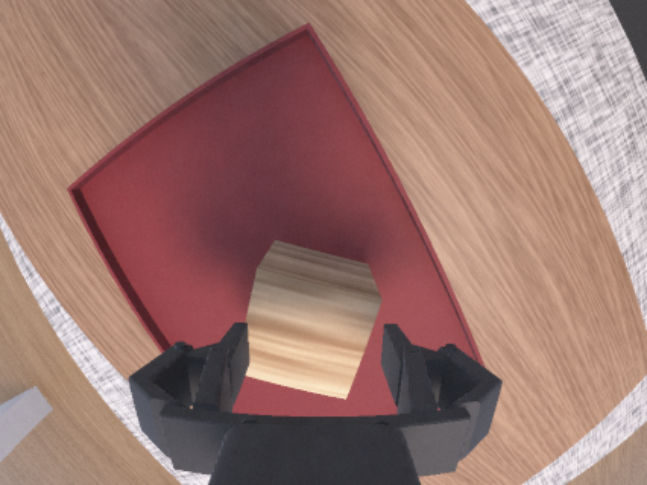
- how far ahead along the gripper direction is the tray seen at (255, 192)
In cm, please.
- 5.7 centimeters
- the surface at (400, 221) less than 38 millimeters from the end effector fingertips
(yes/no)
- No
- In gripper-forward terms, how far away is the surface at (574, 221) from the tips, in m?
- 0.055 meters
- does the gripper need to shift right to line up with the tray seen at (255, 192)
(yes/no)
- No
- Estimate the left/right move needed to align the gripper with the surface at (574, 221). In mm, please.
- 182 millimeters to the right
